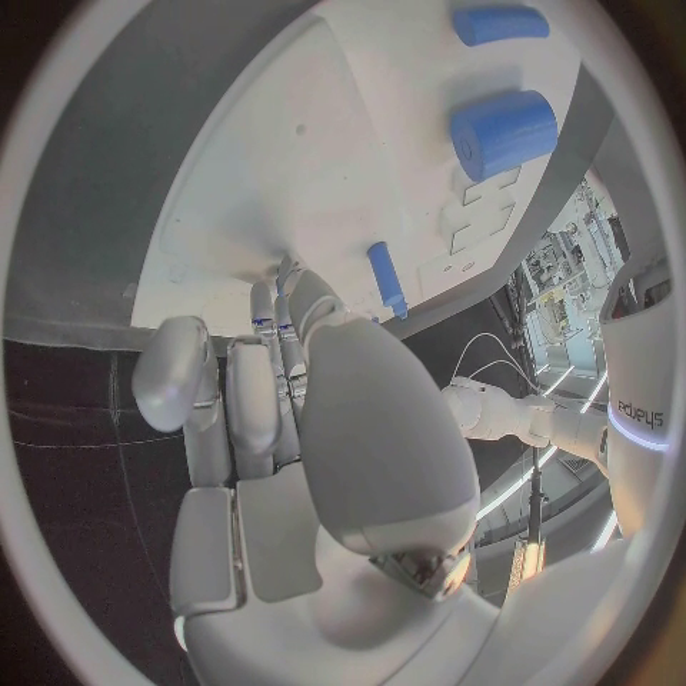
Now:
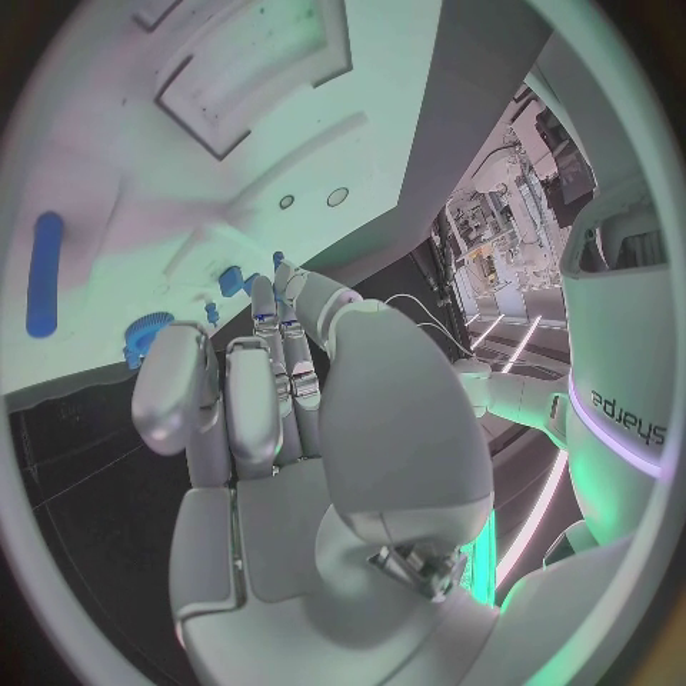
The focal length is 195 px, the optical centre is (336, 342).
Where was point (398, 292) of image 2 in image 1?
[482, 331]
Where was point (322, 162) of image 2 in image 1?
[468, 249]
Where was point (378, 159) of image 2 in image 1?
[491, 245]
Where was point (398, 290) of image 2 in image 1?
[482, 330]
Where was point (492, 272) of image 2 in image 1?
[563, 318]
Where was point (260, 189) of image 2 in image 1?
[440, 259]
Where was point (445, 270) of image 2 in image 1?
[519, 315]
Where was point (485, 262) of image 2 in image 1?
[556, 307]
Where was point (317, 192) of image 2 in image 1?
[459, 262]
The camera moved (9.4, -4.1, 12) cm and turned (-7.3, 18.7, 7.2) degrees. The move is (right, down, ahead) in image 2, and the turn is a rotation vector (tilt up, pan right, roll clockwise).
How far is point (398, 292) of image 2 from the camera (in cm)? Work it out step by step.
Same point in image 1: (482, 331)
Lens distortion: too large to triangulate
Depth ~ 65.7 cm
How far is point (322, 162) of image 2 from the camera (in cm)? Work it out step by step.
Same point in image 1: (468, 249)
Lens distortion: too large to triangulate
Depth ~ 11.5 cm
